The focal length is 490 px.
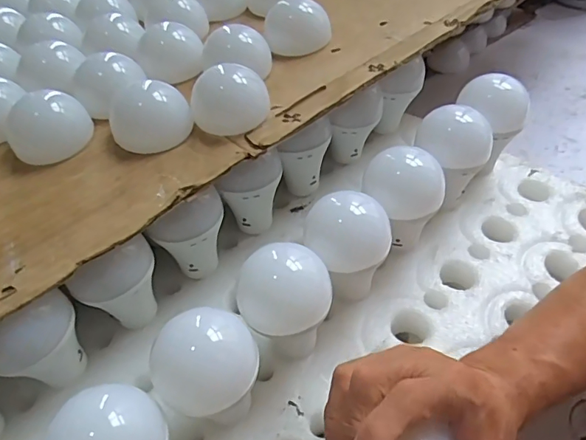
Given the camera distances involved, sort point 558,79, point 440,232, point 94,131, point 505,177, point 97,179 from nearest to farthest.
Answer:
point 97,179 → point 94,131 → point 440,232 → point 505,177 → point 558,79

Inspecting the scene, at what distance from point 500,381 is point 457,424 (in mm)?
67

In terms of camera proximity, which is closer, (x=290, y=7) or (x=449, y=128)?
(x=449, y=128)

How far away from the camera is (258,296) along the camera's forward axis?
12.79 inches

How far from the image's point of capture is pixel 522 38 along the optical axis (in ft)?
2.832

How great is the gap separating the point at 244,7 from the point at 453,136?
28.6 centimetres

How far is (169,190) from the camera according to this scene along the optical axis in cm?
36.9

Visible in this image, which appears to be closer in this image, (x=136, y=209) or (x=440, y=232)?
(x=136, y=209)

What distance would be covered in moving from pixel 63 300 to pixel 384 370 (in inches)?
9.21

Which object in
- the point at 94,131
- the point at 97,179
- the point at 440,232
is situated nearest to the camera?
the point at 97,179

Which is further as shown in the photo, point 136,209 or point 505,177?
point 505,177

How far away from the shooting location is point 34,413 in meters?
0.375

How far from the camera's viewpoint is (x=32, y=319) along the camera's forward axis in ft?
1.096

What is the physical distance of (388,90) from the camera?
519 millimetres

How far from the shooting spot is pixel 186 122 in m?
0.407

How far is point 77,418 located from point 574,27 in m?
0.990

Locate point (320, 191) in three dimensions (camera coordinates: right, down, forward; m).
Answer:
(0.029, -0.030, 0.515)

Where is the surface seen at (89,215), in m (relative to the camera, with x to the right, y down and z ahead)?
(-0.149, -0.004, 0.356)

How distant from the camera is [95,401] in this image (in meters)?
0.280

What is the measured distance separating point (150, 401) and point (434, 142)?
30.9 cm

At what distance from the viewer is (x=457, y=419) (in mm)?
258

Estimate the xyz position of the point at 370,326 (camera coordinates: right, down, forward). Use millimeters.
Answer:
(63, 87, 397)

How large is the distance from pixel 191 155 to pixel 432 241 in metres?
0.232
